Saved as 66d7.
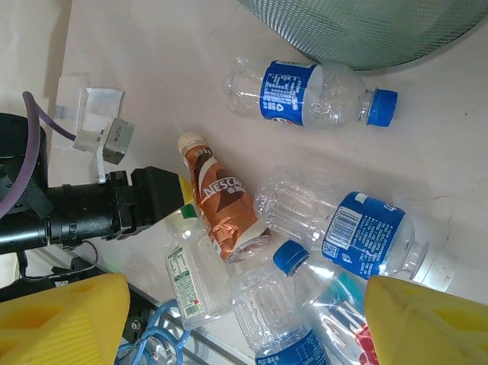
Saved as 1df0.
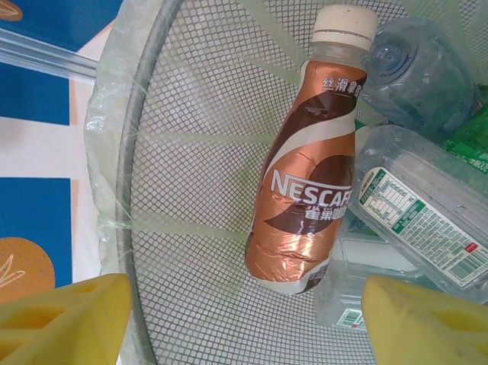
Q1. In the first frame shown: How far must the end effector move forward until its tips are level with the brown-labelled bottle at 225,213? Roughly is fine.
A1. The brown-labelled bottle at 225,213 is 18 centimetres ahead.

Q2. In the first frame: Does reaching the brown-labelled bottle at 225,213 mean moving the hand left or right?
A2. Looks like left.

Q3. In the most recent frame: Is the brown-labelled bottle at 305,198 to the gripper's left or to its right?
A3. Hmm, right.

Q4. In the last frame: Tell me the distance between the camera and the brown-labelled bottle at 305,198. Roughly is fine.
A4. 16 centimetres or so.

